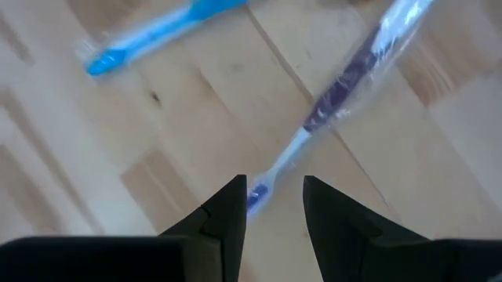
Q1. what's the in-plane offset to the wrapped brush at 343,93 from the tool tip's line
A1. right: 1.6 in and up: 1.3 in

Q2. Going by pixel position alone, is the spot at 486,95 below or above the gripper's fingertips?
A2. above

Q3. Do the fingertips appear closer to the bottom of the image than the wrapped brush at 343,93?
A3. yes

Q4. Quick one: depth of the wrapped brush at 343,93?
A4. 5.4 in

